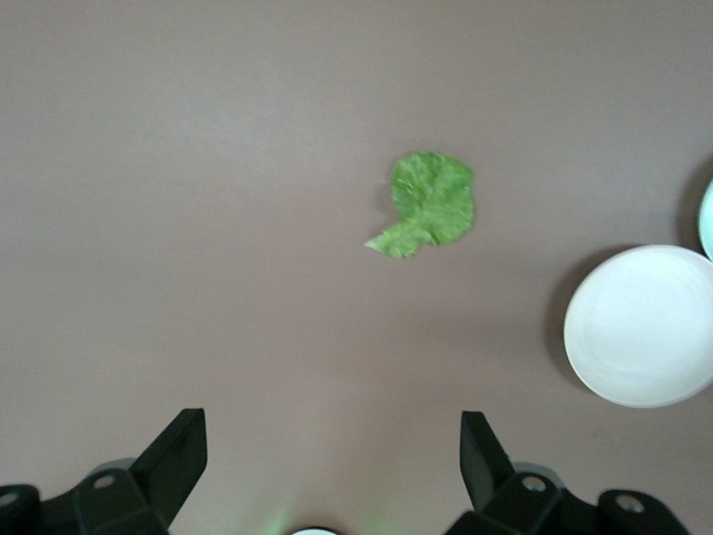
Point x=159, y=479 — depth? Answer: It's roughly 11.9 cm from the lens.
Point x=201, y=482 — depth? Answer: It's roughly 70.6 cm from the lens.
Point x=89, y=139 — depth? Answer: It's roughly 61.4 cm from the lens.
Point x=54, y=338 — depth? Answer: It's roughly 67.7 cm from the lens.
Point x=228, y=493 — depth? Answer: It's roughly 70.6 cm from the lens.
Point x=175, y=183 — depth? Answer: It's roughly 61.6 cm from the lens.
